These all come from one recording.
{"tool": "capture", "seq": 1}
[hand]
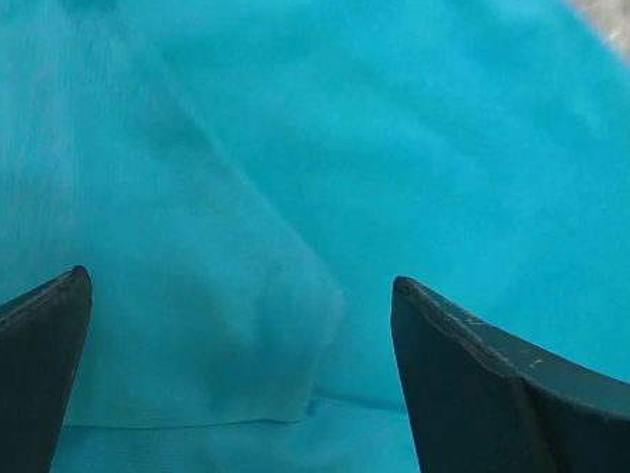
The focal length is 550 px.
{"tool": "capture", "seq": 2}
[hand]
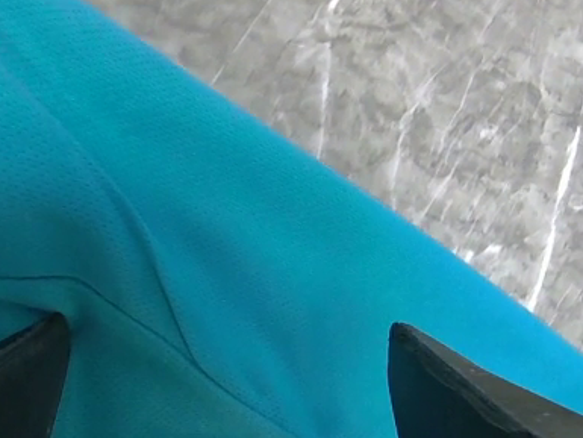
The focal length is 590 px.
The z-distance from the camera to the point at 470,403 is 9.3 cm.
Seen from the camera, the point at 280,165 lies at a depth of 17.6 cm.
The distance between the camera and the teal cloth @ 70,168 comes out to 14.4 cm.
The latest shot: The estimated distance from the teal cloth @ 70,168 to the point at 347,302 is 9.4 cm.
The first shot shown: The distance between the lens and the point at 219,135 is 18.8 cm.
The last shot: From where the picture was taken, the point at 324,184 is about 18.5 cm away.
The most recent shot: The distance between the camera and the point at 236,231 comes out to 16.9 cm.
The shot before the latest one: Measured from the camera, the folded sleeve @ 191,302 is 17.6 cm away.
